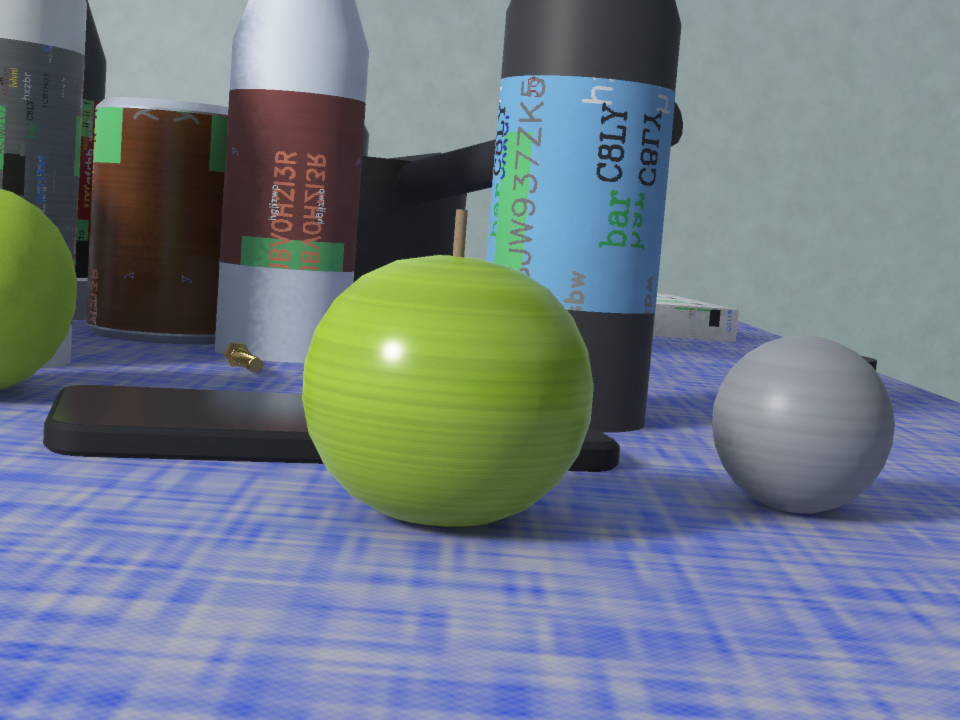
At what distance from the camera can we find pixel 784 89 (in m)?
3.94

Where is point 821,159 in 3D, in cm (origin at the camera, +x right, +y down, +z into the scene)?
(104.0, -61.1, 397.2)

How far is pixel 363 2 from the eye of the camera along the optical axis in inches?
150.23

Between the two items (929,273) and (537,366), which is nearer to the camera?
(537,366)

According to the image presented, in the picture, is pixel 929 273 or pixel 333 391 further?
pixel 929 273

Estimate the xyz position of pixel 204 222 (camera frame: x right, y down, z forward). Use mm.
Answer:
(-126, -63, 595)

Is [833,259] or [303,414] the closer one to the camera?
[303,414]

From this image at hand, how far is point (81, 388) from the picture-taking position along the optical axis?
38.5 cm

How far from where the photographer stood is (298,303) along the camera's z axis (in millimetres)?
561

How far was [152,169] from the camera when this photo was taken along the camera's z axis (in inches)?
23.03

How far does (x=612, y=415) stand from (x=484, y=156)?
22.1 cm

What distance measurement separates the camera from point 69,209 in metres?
0.49

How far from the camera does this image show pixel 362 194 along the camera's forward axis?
2.166 ft

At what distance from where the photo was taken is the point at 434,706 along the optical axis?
178 millimetres

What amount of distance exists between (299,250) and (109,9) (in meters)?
3.49

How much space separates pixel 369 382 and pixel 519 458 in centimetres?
3.4

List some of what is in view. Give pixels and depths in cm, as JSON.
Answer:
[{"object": "bolt", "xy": [242, 357], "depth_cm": 51.5}, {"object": "can", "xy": [156, 220], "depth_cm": 58.7}]

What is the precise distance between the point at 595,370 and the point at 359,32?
0.22 meters
